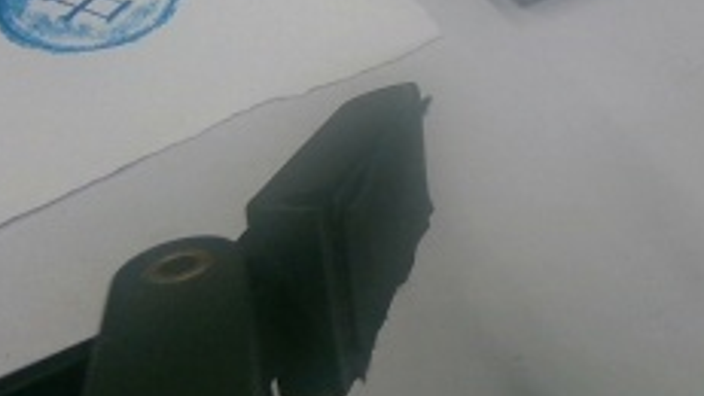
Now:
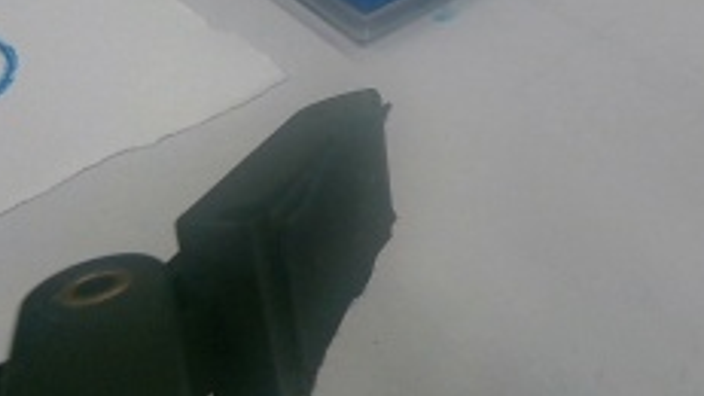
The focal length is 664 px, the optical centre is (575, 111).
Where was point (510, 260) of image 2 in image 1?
[671, 278]
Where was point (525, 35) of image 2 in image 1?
[699, 11]
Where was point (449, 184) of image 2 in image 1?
[608, 178]
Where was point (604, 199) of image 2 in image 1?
out of view
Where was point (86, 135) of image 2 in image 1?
[239, 77]
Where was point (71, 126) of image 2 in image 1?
[225, 66]
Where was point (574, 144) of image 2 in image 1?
out of view
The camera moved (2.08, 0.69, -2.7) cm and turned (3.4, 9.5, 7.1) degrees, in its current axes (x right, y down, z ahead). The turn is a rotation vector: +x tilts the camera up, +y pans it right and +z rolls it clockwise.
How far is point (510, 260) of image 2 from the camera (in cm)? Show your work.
Match in image 1: (671, 278)
Lens distortion: small
Corrected for the turn = (671, 278) rotated by (-3.4, -9.5, -7.1) degrees = (584, 312)
Disparity in x = 584 - 510 = 74 px
Pixels from centre = 584 - 575 = 9 px
Depth = (focal length * move right - pixels from centre * move ahead) / disparity = (664 * 2.08 - 9 * (-2.7)) / 74 = (1381.12 - (-24.3)) / 74 = 1405.42 / 74 = 19.0 cm
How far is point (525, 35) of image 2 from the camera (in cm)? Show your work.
Match in image 1: (699, 11)
Lens distortion: small
Corrected for the turn = (699, 11) rotated by (-3.4, -9.5, -7.1) degrees = (577, 45)
Disparity in x = 577 - 525 = 52 px
Pixels from centre = 577 - 575 = 2 px
Depth = (focal length * move right - pixels from centre * move ahead) / disparity = (664 * 2.08 - 2 * (-2.7)) / 52 = (1381.12 - (-5.4)) / 52 = 1386.52 / 52 = 26.7 cm
